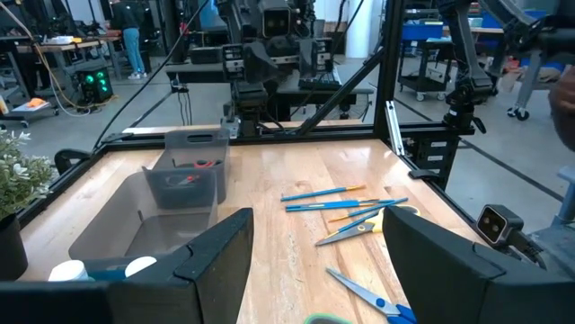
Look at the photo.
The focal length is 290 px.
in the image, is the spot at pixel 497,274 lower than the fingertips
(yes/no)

yes

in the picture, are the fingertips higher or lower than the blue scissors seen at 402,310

higher

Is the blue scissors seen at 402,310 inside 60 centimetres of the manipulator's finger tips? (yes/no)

yes

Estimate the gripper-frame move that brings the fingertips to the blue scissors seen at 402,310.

11.5 centimetres right, 20.9 centimetres down, 15.3 centimetres forward

